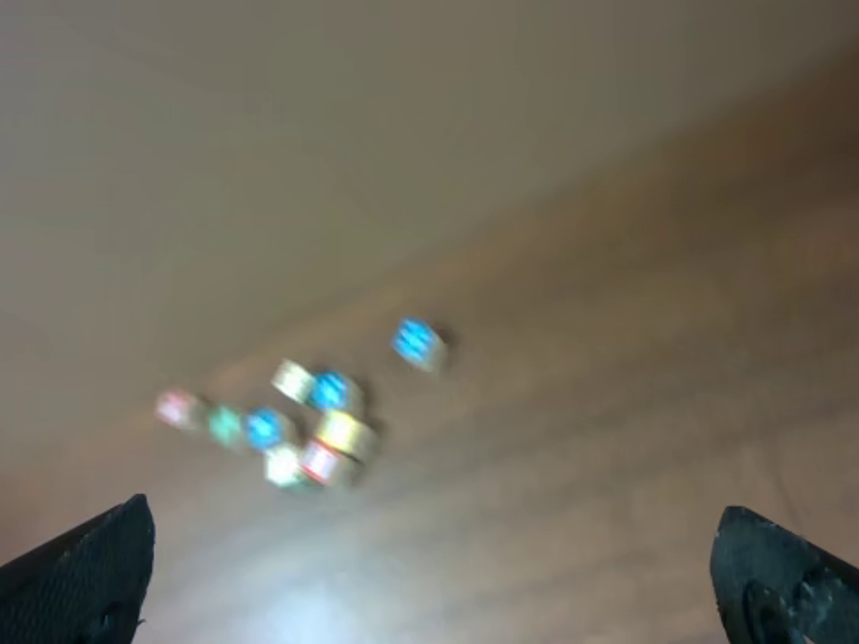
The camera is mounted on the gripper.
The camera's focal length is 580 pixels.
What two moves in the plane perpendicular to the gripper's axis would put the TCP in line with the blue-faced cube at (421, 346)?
1.4 centimetres left and 17.5 centimetres down
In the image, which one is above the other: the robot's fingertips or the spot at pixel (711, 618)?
the robot's fingertips
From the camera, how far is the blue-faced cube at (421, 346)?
54.1 centimetres
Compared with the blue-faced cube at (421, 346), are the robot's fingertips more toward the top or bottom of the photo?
bottom
